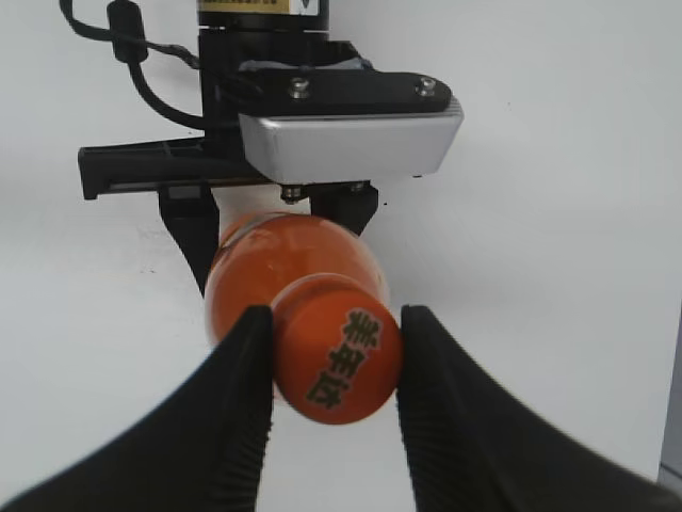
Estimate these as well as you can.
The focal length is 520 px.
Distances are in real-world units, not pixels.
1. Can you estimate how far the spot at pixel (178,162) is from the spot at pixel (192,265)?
Best guess: 0.045 meters.
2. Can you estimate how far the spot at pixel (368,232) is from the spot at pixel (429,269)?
Best guess: 0.052 meters.
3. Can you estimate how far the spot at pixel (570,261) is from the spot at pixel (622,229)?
Best guess: 0.050 meters.
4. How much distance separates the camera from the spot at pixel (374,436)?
Around 0.363 meters.
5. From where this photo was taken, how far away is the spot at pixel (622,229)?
0.398 meters from the camera.
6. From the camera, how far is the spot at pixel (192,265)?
It's 0.234 meters away.
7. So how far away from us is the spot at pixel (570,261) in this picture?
0.389 meters.
